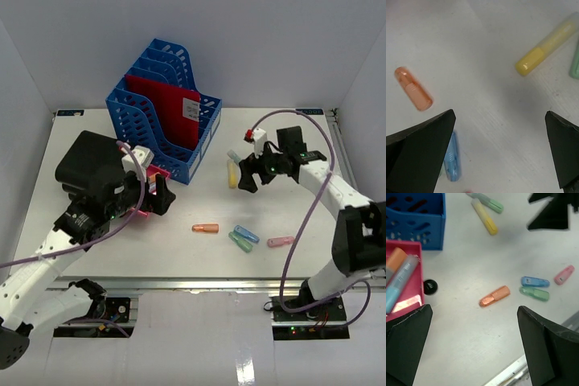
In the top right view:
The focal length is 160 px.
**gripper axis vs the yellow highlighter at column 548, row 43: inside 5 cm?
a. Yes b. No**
b

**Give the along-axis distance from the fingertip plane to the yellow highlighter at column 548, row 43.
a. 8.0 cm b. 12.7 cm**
b

